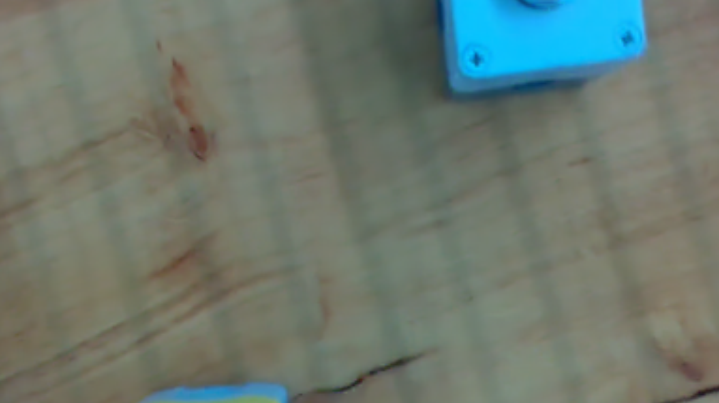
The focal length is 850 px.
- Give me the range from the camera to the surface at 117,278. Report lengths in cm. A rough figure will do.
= 43
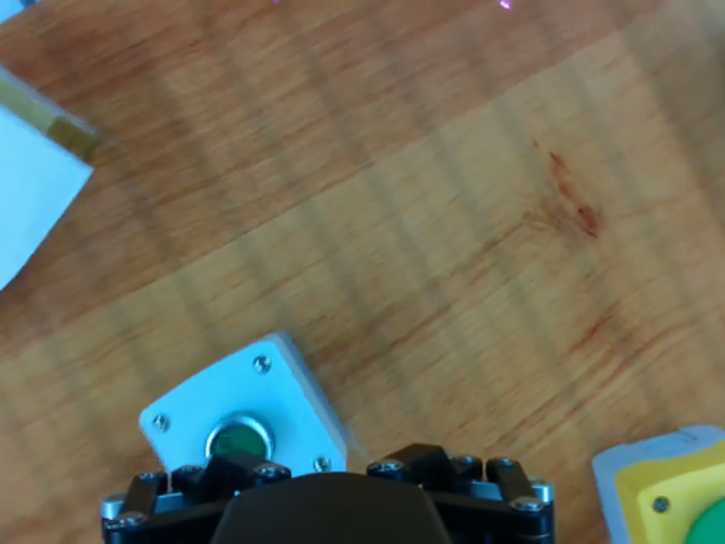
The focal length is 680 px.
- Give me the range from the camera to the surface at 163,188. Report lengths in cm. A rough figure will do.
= 37
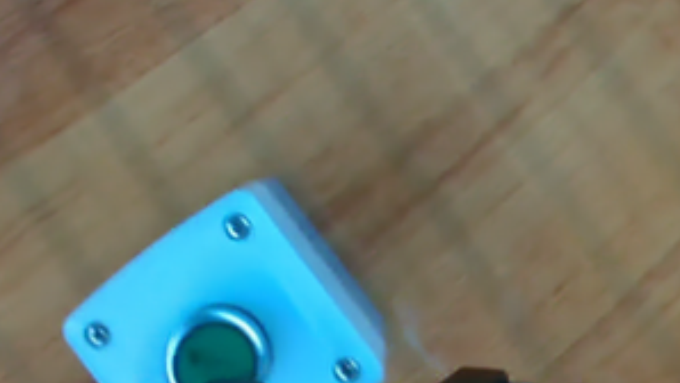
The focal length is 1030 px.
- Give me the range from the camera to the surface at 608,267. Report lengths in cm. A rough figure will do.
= 38
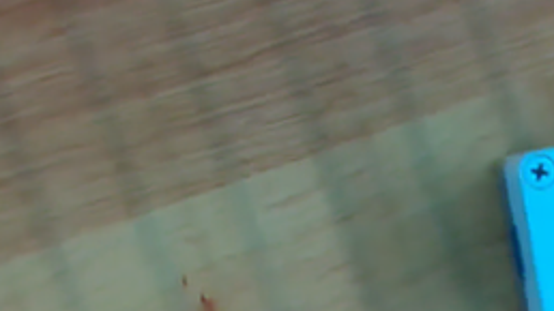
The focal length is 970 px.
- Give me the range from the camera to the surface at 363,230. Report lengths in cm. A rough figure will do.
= 41
